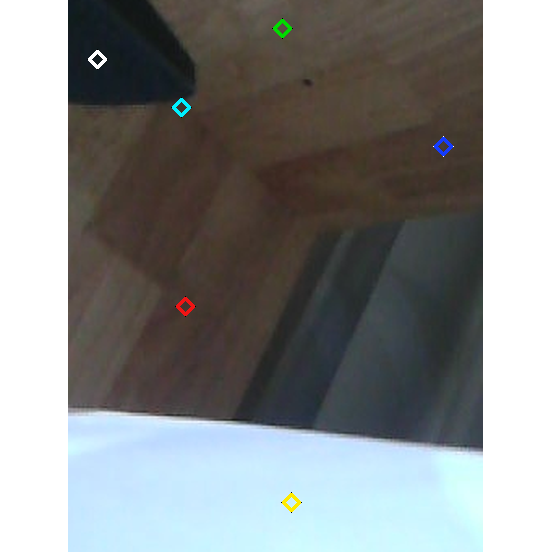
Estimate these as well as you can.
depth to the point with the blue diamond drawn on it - 47.4 centimetres
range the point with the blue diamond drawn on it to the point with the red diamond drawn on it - 20.1 centimetres
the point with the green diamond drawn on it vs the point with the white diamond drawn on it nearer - The point with the white diamond drawn on it
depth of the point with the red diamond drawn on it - 54.9 centimetres
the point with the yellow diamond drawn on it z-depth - 8.8 centimetres
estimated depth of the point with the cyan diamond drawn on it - 55.2 centimetres
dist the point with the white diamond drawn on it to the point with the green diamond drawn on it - 35.5 centimetres
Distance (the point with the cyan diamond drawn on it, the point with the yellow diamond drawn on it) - 48.7 centimetres
